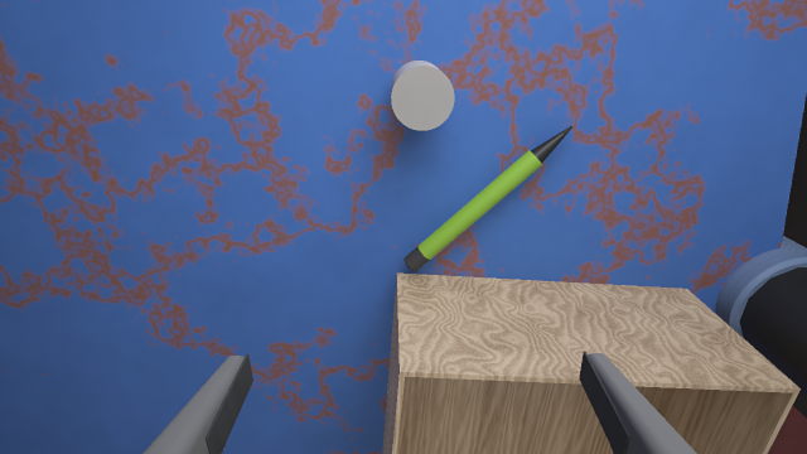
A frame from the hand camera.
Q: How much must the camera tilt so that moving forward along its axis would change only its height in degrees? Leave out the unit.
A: 23
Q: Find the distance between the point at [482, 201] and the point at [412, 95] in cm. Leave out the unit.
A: 9.5
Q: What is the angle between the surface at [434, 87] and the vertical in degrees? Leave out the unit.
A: 90
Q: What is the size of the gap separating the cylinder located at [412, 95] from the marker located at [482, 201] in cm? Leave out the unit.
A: 6.2
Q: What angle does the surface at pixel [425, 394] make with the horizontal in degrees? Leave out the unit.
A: 0
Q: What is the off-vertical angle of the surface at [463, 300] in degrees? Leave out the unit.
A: 0
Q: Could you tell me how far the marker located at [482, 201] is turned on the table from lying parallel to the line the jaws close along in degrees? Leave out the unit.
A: 42
